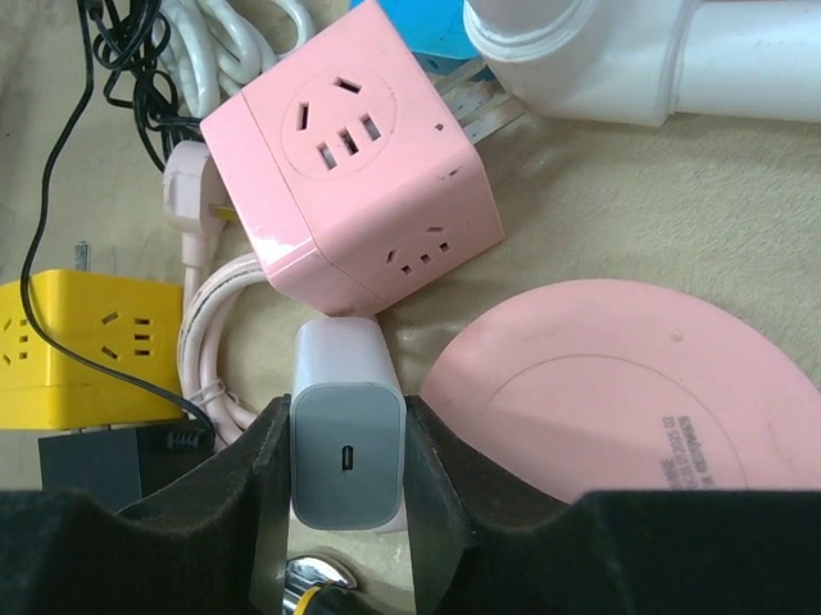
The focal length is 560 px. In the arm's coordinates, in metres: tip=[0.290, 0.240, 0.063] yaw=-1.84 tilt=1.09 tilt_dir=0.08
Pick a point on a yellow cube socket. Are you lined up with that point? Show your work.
Yellow cube socket: at (109, 314)
Spot straight below the gripper: (426, 413)
Offset right in the image ≈ -0.111 m
Offset up in the image ≈ 0.037 m
Image right, in the arm's axes = (cos(yaw), sin(yaw)) = (cos(-1.84), sin(-1.84)) = (-0.266, -0.964)
Image up, in the arm's axes = (-sin(yaw), cos(yaw)) = (0.964, -0.266)
Move = offset right * image right + offset up * image up = -0.111 * (-0.266, -0.964) + 0.037 * (0.964, -0.266) = (0.065, 0.097) m
Target = tip + move = (0.290, 0.240) + (0.065, 0.097) = (0.355, 0.337) m
Length of the move = sqrt(0.065^2 + 0.097^2) = 0.117 m
Lined up (within 0.02 m)? 0.117 >= 0.02, so no
